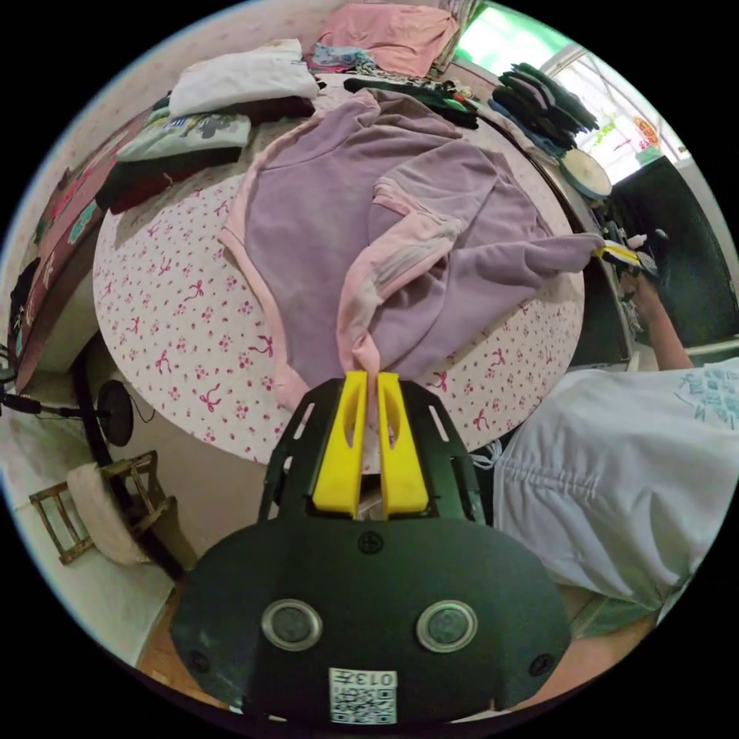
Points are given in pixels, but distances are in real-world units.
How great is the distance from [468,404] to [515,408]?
99 mm

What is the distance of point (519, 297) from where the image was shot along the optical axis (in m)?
0.28

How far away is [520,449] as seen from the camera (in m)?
0.27

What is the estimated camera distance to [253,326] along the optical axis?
0.22 m

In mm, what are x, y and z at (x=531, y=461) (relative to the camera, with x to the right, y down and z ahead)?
(229, 126, 243)

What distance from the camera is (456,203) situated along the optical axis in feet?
0.87

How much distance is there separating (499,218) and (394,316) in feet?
1.04

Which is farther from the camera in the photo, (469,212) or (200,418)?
(469,212)

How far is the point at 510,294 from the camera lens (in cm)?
27.6

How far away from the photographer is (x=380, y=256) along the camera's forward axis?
215mm

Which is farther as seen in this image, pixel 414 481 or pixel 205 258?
pixel 205 258

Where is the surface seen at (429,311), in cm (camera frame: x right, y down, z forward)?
(6.8, -7.1, 23.9)

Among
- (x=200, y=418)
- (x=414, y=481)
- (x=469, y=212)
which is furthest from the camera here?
(x=469, y=212)

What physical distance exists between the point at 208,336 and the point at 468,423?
1.138 feet

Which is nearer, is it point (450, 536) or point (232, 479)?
point (450, 536)

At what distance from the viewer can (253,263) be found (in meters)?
0.22

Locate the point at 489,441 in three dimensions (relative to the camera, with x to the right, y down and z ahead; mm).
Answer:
(172, 100, 280)

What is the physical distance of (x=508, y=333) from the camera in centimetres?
30.0

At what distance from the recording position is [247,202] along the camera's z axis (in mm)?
219

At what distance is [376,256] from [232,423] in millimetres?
244

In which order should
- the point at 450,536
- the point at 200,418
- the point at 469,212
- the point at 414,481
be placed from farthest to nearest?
the point at 469,212 > the point at 200,418 > the point at 414,481 > the point at 450,536

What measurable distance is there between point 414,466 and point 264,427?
0.20 m

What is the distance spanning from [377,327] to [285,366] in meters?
0.11
